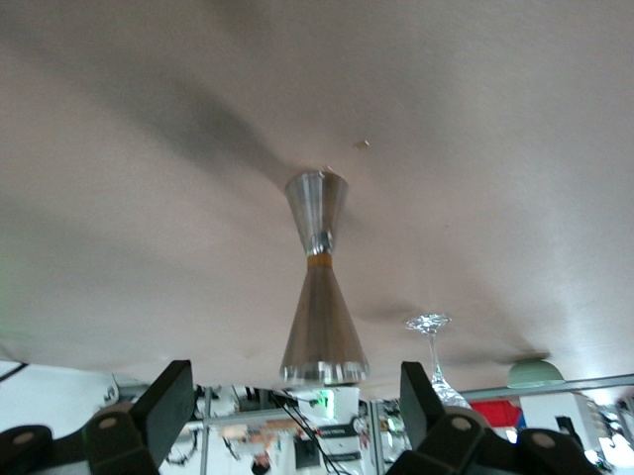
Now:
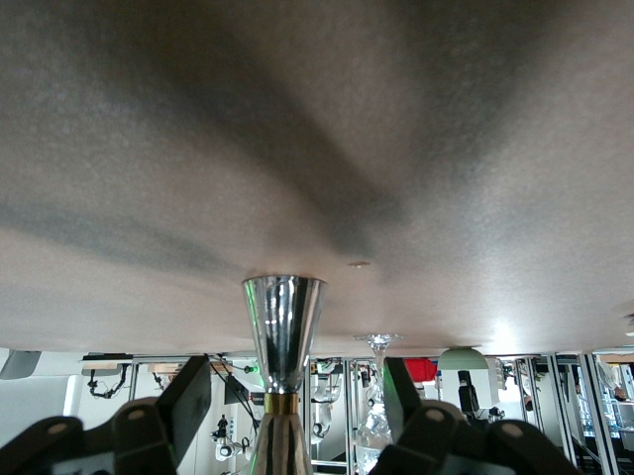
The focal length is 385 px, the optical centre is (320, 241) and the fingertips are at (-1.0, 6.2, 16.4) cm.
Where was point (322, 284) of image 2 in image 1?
[342, 181]
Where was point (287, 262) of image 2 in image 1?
[312, 148]
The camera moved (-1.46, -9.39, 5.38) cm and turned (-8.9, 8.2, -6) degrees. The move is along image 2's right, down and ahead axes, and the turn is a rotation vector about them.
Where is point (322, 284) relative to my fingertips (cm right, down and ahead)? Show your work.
Same point in image 1: (342, 181)
Lens distortion: small
With the camera's turn undone = (342, 181) rotated by (8.9, -8.2, 6) degrees = (296, 117)
Parallax in y = 117 - 284 = -167 px
Pixels from centre = 117 - 241 = -124 px
Depth = (focal length * move down - pixels from centre * move ahead) / parallax = (385 * (-9.39) - (-124) * 5.38) / (-167) = (-3615.15 - (-667.12)) / (-167) = -2948.03 / (-167) = 17.7 cm
Right of the camera = (x - centre x) * depth / focal length = (322 - 320) * 17.7 / 385 = 0.1 cm
Down from the camera = (y - centre y) * depth / focal length = (284 - 241) * 17.7 / 385 = 2.0 cm
From the fingertips = (right, down, depth) - fingertips = (0.1, 2.0, 17.7) - (-1.0, 6.2, 16.4) = (1.1, -4.2, 1.3) cm
Between the fingers? no
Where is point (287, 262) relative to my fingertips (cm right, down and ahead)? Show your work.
Same point in image 1: (312, 148)
Lens distortion: small
With the camera's turn undone = (312, 148) rotated by (8.9, -8.2, 6) degrees = (268, 77)
Parallax in y = 77 - 262 = -185 px
Pixels from centre = 77 - 241 = -164 px
Depth = (focal length * move down - pixels from centre * move ahead) / parallax = (385 * (-9.39) - (-164) * 5.38) / (-185) = (-3615.15 - (-882.32)) / (-185) = -2732.83 / (-185) = 14.8 cm
Right of the camera = (x - centre x) * depth / focal length = (287 - 320) * 14.8 / 385 = -1.3 cm
Down from the camera = (y - centre y) * depth / focal length = (262 - 241) * 14.8 / 385 = 0.8 cm
From the fingertips = (right, down, depth) - fingertips = (-1.3, 0.8, 14.8) - (-1.0, 6.2, 16.4) = (-0.3, -5.4, -1.6) cm
Between the fingers? no
